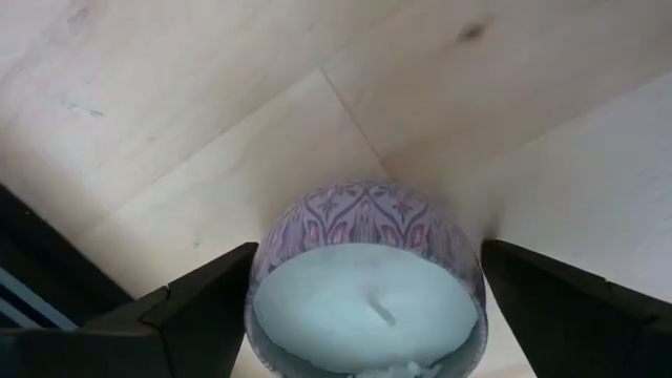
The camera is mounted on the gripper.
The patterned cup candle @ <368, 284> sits 9 centimetres from the camera.
